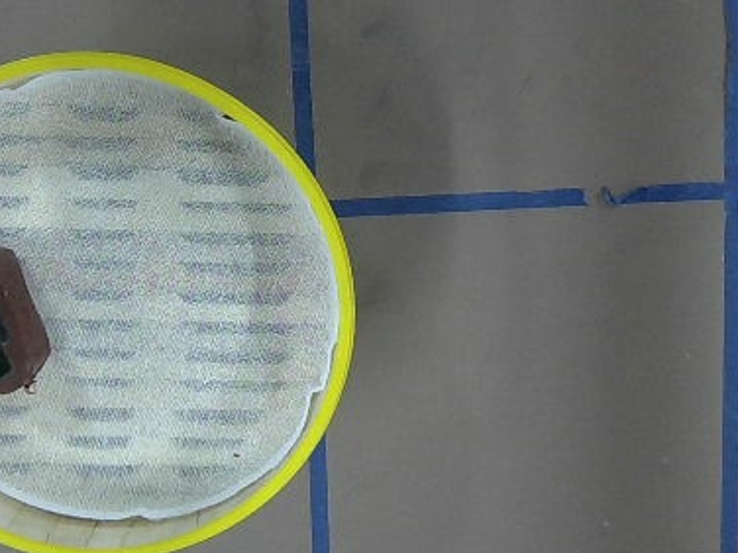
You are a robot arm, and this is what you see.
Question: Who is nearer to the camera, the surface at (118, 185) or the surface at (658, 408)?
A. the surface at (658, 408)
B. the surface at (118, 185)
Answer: B.

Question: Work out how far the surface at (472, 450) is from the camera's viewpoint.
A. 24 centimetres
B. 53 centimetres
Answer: B.

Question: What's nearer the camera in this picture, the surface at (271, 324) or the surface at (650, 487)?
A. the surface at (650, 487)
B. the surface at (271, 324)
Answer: B.

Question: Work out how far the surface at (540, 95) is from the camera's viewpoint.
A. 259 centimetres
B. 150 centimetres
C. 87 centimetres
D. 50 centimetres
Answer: D.

